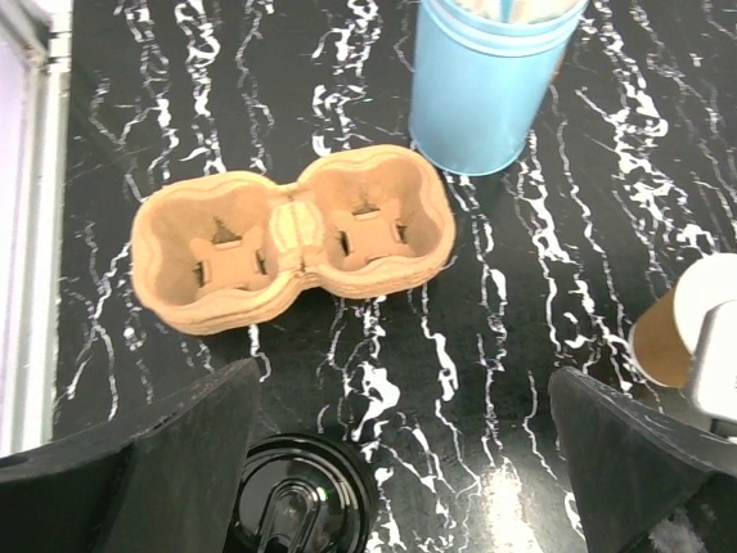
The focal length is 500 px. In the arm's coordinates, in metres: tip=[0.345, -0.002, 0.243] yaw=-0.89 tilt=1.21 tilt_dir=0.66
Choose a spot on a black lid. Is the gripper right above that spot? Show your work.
Black lid: pixel (304, 513)
Spot straight below the gripper: (391, 444)
Gap right in the picture ≈ -0.050 m
Gap up in the picture ≈ -0.044 m
Picture right, in the arm's axes = (cos(yaw), sin(yaw)) = (cos(-0.89), sin(-0.89)) = (0.629, -0.777)
Picture up, in the arm's axes = (-sin(yaw), cos(yaw)) = (0.777, 0.629)
Move = gap right × picture right + gap up × picture up = -0.050 × (0.629, -0.777) + (-0.044) × (0.777, 0.629) = (-0.066, 0.011) m
New position = tip + move = (0.345, -0.002) + (-0.066, 0.011) = (0.279, 0.009) m
Distance to move = √((-0.066)² + 0.011²) = 0.067 m
Lined up (within 0.02 m)? 0.067 ≥ 0.02, so no
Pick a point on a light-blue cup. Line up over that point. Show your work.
Light-blue cup: pixel (484, 71)
Spot straight below the gripper: (391, 444)
Gap right in the picture ≈ 0.053 m
Gap up in the picture ≈ 0.226 m
Picture right, in the arm's axes = (cos(yaw), sin(yaw)) = (cos(-0.89), sin(-0.89)) = (0.629, -0.777)
Picture up, in the arm's axes = (-sin(yaw), cos(yaw)) = (0.777, 0.629)
Move = gap right × picture right + gap up × picture up = 0.053 × (0.629, -0.777) + 0.226 × (0.777, 0.629) = (0.209, 0.101) m
New position = tip + move = (0.345, -0.002) + (0.209, 0.101) = (0.554, 0.099) m
Distance to move = √(0.209² + 0.101²) = 0.232 m
Already lined up (within 0.02 m)? 0.232 ≥ 0.02, so no
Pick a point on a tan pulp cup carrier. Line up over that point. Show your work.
Tan pulp cup carrier: pixel (229, 244)
Spot straight below the gripper: (391, 444)
Gap right in the picture ≈ -0.125 m
Gap up in the picture ≈ 0.141 m
Picture right, in the arm's axes = (cos(yaw), sin(yaw)) = (cos(-0.89), sin(-0.89)) = (0.629, -0.777)
Picture up, in the arm's axes = (-sin(yaw), cos(yaw)) = (0.777, 0.629)
Move = gap right × picture right + gap up × picture up = -0.125 × (0.629, -0.777) + 0.141 × (0.777, 0.629) = (0.031, 0.186) m
New position = tip + move = (0.345, -0.002) + (0.031, 0.186) = (0.376, 0.184) m
Distance to move = √(0.031² + 0.186²) = 0.189 m
Already lined up (within 0.02 m)? 0.189 ≥ 0.02, so no
